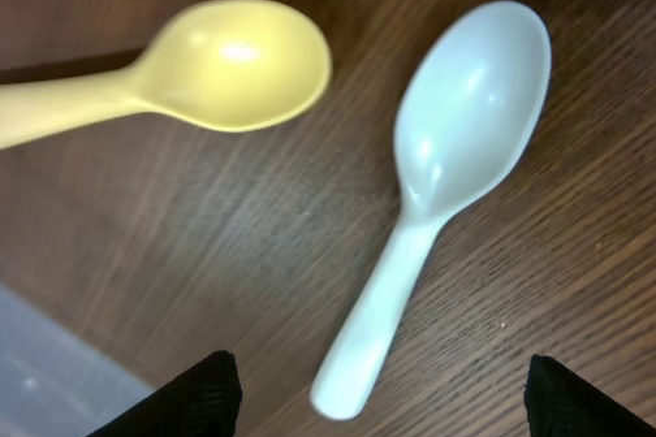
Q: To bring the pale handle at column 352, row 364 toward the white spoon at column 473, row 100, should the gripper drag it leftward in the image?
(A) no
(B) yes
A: A
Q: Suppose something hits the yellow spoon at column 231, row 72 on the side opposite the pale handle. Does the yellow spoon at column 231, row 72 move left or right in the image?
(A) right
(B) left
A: A
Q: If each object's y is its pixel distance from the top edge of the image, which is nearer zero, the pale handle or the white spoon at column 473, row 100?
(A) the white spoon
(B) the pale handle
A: A
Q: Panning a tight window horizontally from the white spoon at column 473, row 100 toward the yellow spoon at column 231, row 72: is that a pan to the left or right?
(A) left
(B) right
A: A
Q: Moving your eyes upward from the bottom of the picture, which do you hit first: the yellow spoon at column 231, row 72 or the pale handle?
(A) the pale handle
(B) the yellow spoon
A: A
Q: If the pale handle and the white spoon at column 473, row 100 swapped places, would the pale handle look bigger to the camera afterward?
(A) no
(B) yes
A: B
